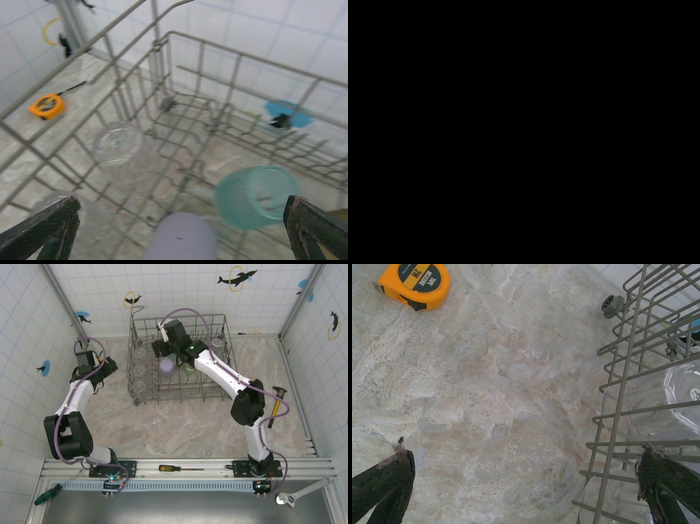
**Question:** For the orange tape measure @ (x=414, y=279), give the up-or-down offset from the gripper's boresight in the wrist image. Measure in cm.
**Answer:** up: 5.7 cm

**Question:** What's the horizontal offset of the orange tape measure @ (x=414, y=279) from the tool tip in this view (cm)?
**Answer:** left: 11.3 cm

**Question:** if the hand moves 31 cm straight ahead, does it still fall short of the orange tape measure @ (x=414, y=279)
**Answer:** nope

